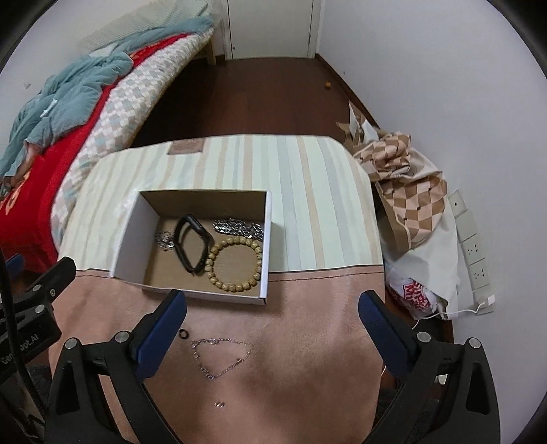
What's the camera's distance to the spot at pixel (324, 250)? The spot at pixel (324, 250) sits 283 mm from the camera.
Which of the spot at pixel (290, 314) and the spot at pixel (161, 222) is the camera farther from? From the camera's viewpoint, the farther of the spot at pixel (290, 314) and the spot at pixel (161, 222) is the spot at pixel (161, 222).
Is the spot at pixel (128, 374) more than 20 mm from where the picture was taken? Return a boolean. True
How much farther off is the spot at pixel (152, 300) than the spot at pixel (277, 395)? The distance from the camera to the spot at pixel (152, 300) exceeds that to the spot at pixel (277, 395) by 47 mm.
Say the depth of the spot at pixel (331, 364). From where the picture was taken, the spot at pixel (331, 364) is about 217 mm away.
